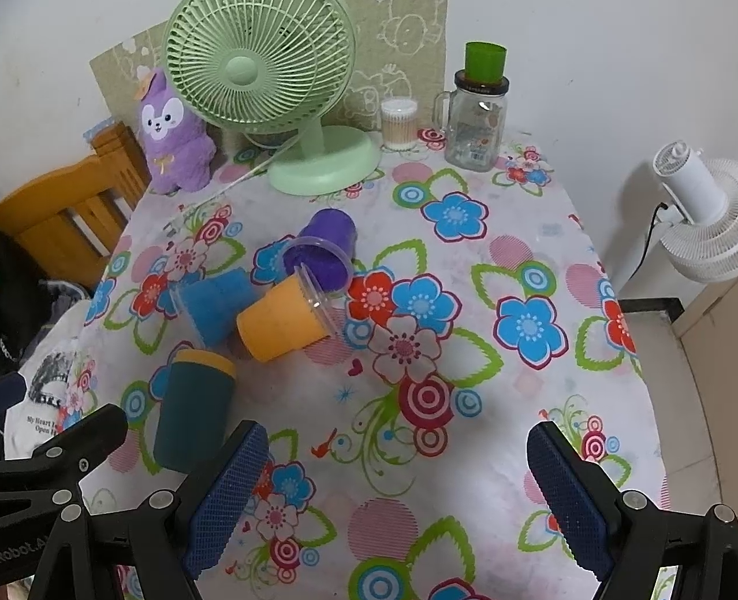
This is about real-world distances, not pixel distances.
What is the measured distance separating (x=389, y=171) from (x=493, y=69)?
21.5 centimetres

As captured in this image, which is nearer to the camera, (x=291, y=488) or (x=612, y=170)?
(x=291, y=488)

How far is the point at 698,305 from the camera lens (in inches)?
35.82

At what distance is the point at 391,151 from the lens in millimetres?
540

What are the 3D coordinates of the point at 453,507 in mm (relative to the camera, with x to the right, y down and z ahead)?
(68, 173, 255)

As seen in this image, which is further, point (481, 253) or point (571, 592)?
point (481, 253)

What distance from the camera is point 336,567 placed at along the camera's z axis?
23.4 cm

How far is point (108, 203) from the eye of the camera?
62.9cm

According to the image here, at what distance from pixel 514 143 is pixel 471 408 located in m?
0.469

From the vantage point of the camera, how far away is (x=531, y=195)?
1.501 feet

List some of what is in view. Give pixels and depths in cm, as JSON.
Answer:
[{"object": "purple cup", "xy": [321, 251], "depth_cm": 35.0}, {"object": "blue cup", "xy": [215, 306], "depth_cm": 33.1}, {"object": "orange cup", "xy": [284, 323], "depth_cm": 30.7}]

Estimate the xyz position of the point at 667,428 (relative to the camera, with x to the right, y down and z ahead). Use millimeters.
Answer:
(1073, 445, 883)

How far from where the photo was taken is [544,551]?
219 millimetres

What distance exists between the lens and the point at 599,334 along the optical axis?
1.076 feet

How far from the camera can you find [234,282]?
346 millimetres

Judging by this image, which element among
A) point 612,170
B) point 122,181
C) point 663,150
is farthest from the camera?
point 612,170

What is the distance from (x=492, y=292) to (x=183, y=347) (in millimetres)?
354

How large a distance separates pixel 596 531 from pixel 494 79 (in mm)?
483
